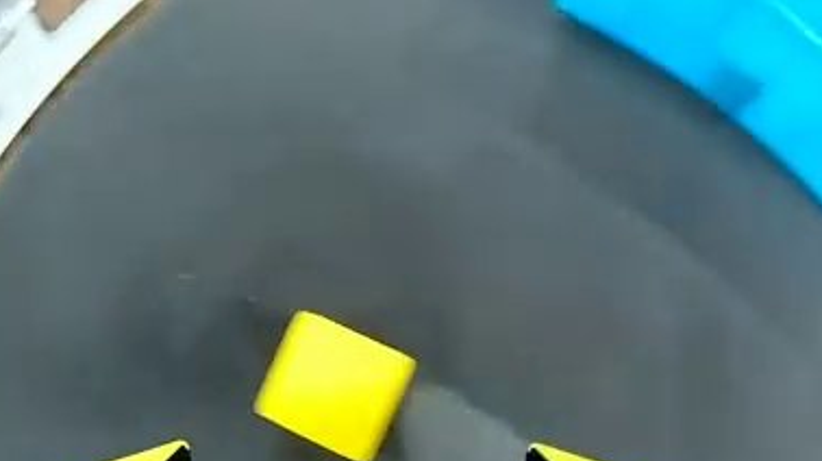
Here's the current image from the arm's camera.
What distance separates the loose yellow cube at (335,383) from the camera? (Unit: m) Return JSON.
Answer:
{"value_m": 0.115}
Looking at the picture, what's the actual width of the loose yellow cube at (335,383)? (Unit: m) Return JSON.
Answer:
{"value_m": 0.034}
